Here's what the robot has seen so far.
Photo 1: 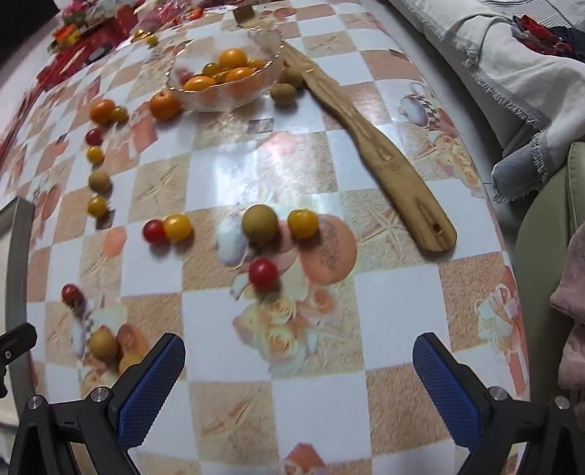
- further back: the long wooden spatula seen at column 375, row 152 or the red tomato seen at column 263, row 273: the long wooden spatula
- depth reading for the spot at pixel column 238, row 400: 6.2 inches
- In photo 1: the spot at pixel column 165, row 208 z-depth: 8.6 inches
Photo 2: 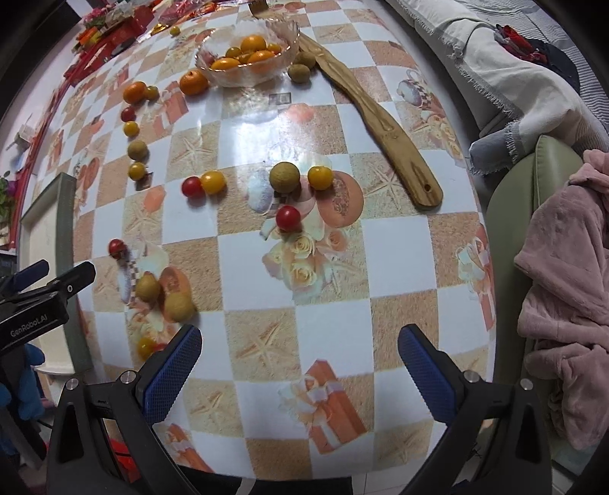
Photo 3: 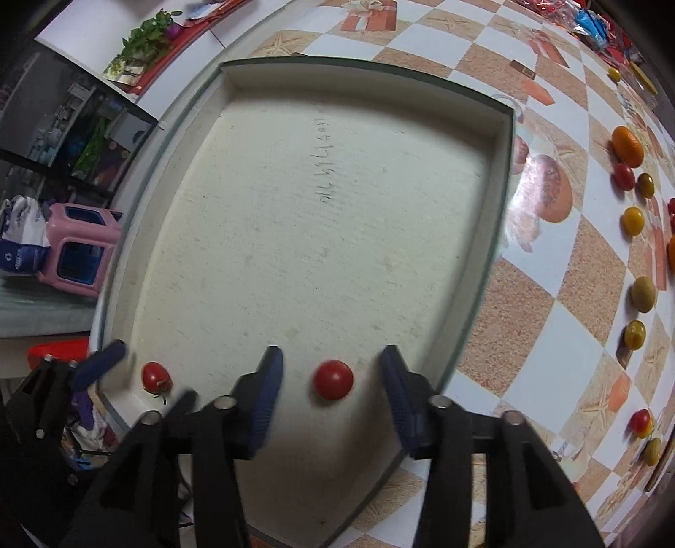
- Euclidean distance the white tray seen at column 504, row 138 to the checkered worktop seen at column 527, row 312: 3.8 inches
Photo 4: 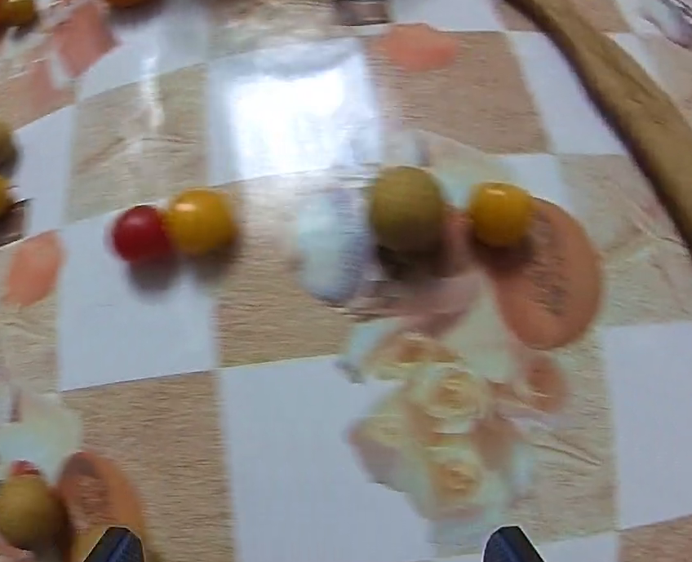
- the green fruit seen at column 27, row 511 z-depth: 5.0 inches
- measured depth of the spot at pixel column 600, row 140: 6.8 inches
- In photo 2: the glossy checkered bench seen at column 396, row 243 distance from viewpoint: 7.4 inches
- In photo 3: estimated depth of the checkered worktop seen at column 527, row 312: 4.4 inches
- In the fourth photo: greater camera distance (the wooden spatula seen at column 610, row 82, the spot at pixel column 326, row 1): the spot at pixel column 326, row 1
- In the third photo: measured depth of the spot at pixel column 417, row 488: 4.6 inches
